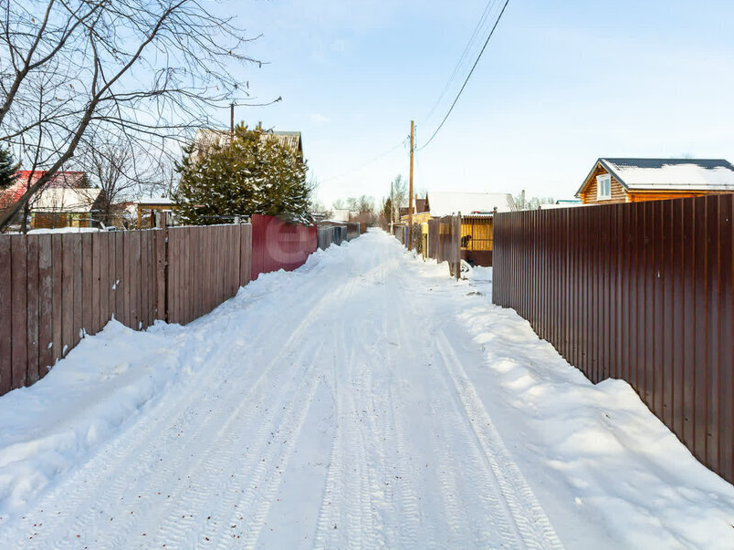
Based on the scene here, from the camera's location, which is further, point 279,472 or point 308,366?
point 308,366

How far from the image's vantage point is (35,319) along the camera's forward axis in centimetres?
417

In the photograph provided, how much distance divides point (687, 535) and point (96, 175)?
27.0 feet

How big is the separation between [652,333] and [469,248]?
48.9 feet

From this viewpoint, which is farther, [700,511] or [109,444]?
[109,444]

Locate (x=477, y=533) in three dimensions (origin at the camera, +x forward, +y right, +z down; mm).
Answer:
(2564, 606, 1407)

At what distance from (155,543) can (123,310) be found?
4022 mm

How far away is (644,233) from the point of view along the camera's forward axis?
3.96 meters

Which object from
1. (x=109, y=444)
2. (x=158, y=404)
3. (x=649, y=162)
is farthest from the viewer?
(x=649, y=162)

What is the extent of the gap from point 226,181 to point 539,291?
1198cm

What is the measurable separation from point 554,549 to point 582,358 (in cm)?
303

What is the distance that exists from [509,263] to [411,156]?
25098 mm

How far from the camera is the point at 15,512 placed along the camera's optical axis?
259 cm

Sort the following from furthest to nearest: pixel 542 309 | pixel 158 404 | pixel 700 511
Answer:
pixel 542 309
pixel 158 404
pixel 700 511

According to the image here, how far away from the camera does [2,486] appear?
2730mm

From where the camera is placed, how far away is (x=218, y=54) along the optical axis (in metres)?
4.82

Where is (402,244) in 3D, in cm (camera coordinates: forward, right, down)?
(4756, 358, -306)

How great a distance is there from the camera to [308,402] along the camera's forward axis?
14.2ft

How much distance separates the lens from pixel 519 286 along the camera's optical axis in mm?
7690

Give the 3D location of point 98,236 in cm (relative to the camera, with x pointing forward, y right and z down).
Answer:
(524, -299, -43)

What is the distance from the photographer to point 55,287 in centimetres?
445

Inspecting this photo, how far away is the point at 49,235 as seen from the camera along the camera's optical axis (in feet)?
14.1

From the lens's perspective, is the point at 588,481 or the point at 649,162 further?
the point at 649,162
